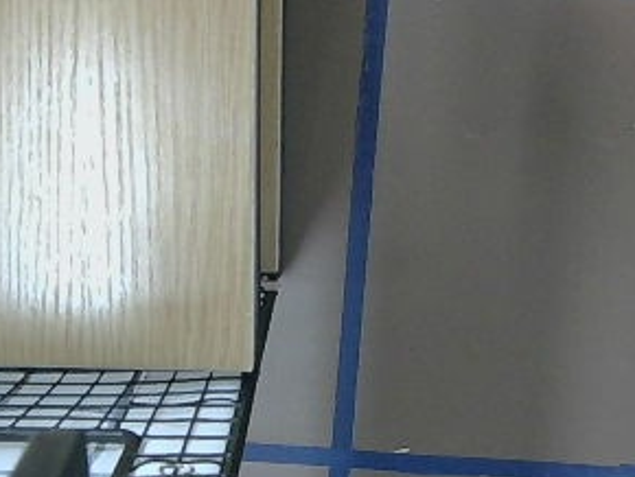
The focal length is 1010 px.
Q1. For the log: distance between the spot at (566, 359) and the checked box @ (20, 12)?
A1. 296 millimetres

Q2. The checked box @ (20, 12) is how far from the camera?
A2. 393 millimetres

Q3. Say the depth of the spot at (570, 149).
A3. 478 millimetres

